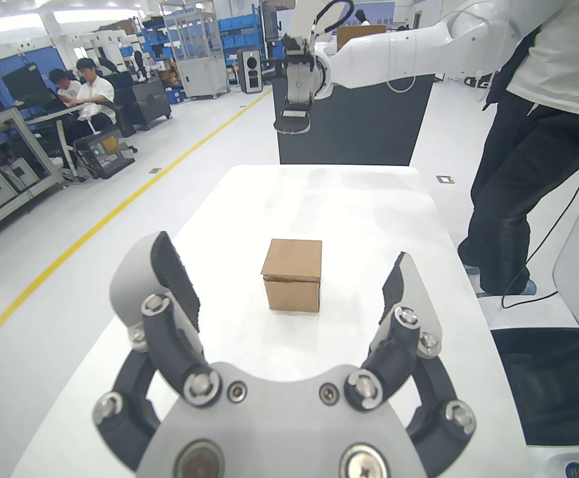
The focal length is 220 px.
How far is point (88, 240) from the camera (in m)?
1.636
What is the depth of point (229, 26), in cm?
573.1
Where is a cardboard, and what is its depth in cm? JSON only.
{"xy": [292, 266], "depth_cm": 30.2}
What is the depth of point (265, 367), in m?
0.291
